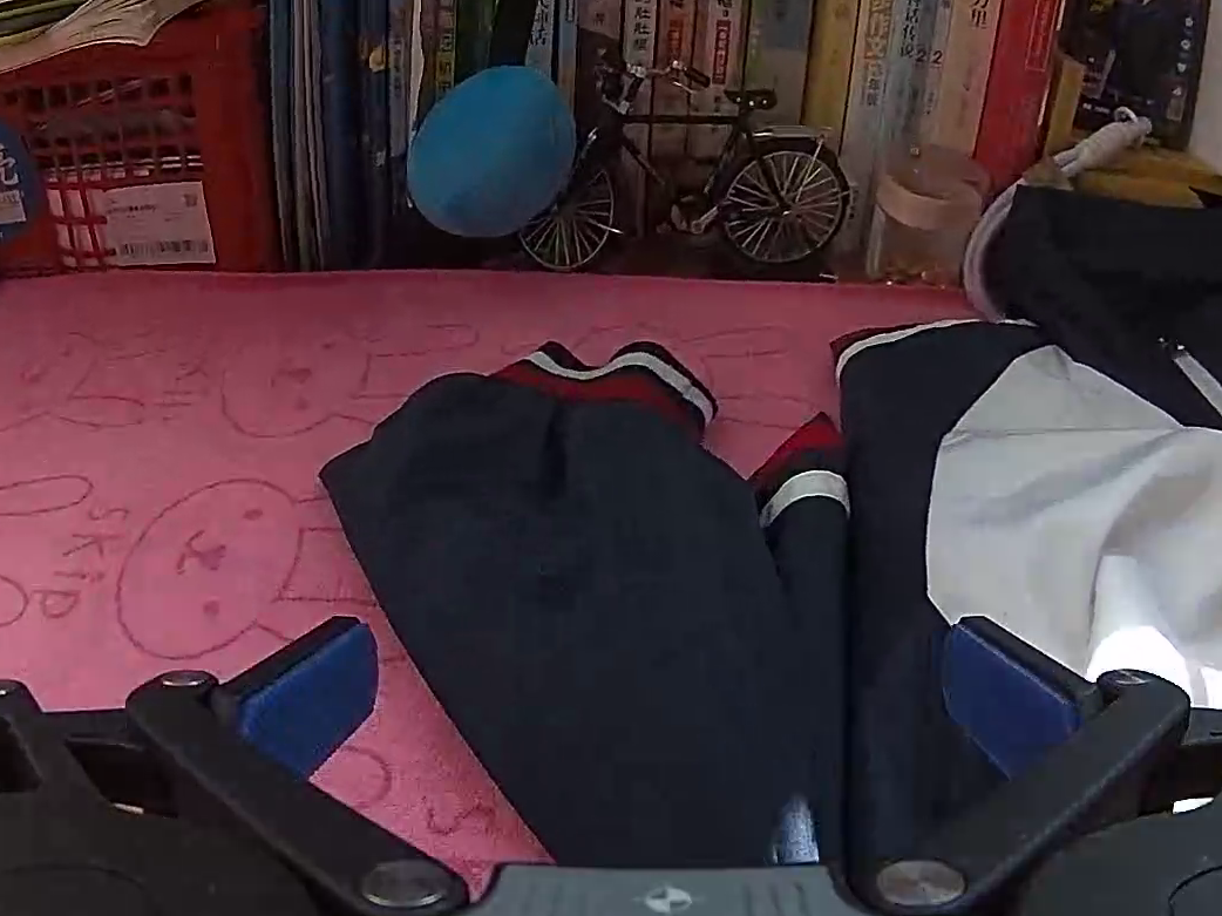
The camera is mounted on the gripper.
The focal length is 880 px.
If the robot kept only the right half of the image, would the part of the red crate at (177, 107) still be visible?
no
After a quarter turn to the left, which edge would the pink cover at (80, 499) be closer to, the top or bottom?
bottom
